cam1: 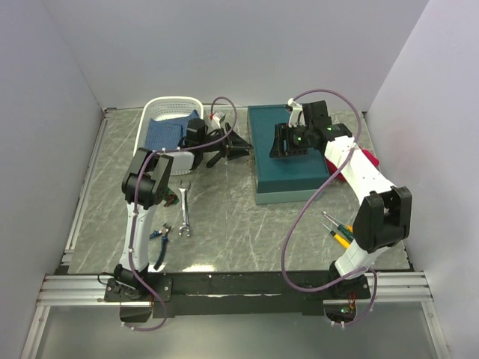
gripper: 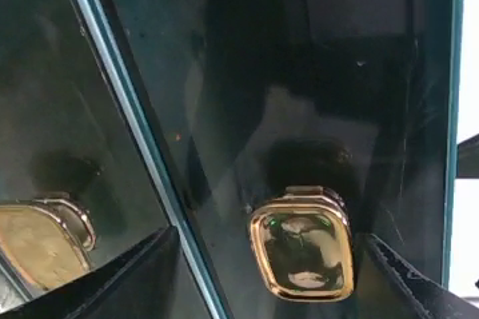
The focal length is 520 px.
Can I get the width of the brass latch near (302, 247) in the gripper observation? 2.7 centimetres
